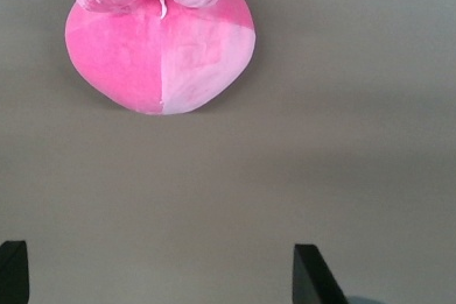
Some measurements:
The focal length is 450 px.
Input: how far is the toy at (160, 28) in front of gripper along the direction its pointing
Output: Something like 214 mm.
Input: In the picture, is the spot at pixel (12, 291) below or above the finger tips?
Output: The spot at pixel (12, 291) appears below the finger tips in the picture.
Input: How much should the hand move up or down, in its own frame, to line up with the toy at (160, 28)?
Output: Move the gripper 87 mm up.
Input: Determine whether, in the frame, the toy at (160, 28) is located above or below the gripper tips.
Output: In the frame, the toy at (160, 28) is above the gripper tips.
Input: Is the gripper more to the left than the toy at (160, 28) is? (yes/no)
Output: no
